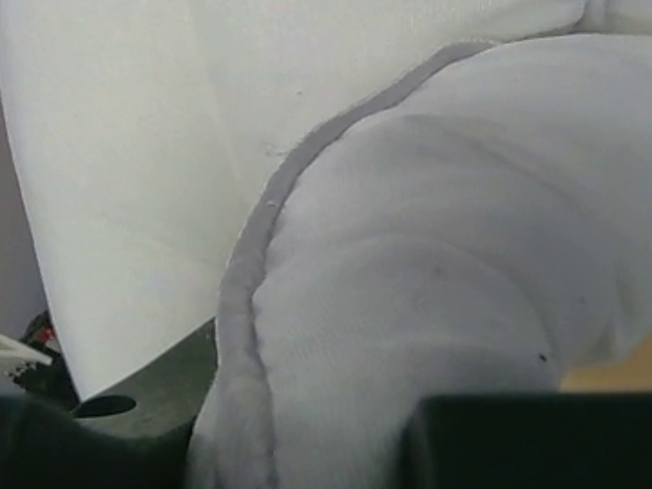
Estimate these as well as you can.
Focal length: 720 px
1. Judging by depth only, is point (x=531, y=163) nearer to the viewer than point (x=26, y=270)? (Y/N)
Y
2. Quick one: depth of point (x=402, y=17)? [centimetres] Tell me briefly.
Depth: 16.1 cm.
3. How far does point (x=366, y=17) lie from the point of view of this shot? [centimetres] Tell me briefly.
I'd say 16.4 cm.
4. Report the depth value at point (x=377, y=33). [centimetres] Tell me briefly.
The depth is 16.3 cm.
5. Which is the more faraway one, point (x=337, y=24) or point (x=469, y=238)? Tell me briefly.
Point (x=337, y=24), by depth.
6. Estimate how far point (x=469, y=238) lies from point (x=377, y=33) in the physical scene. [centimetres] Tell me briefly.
approx 6.8 cm
